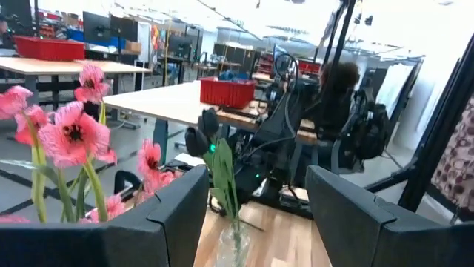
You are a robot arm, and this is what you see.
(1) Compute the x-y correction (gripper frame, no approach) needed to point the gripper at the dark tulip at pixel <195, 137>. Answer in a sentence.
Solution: Move 76 millimetres to the left and 70 millimetres down.
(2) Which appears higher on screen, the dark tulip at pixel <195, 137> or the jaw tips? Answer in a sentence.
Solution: The dark tulip at pixel <195, 137> is higher in the frame.
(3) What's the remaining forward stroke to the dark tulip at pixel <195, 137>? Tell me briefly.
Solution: 240 millimetres forward.
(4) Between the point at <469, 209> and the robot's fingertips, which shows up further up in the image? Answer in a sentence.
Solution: The robot's fingertips are further up in the image.
